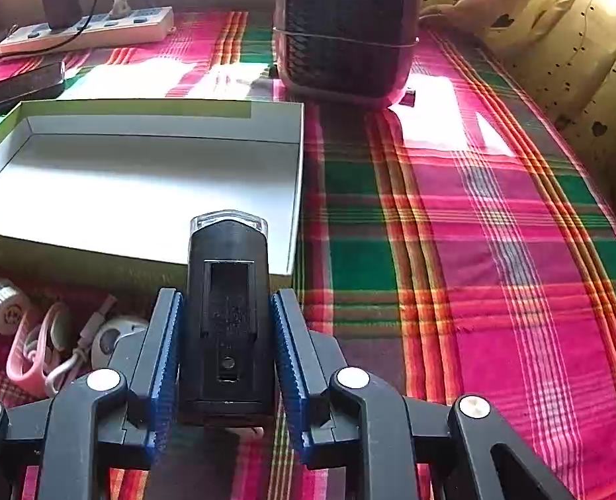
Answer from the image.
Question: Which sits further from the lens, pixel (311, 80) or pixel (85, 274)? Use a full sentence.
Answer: From the camera's viewpoint, the farther of pixel (85, 274) and pixel (311, 80) is pixel (311, 80).

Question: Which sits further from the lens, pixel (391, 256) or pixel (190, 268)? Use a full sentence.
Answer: From the camera's viewpoint, the farther of pixel (190, 268) and pixel (391, 256) is pixel (391, 256).

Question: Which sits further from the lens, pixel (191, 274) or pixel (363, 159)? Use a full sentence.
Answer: From the camera's viewpoint, the farther of pixel (363, 159) and pixel (191, 274) is pixel (363, 159).

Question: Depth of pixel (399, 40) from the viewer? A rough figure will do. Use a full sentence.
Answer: The range from the camera to pixel (399, 40) is 28 centimeters.

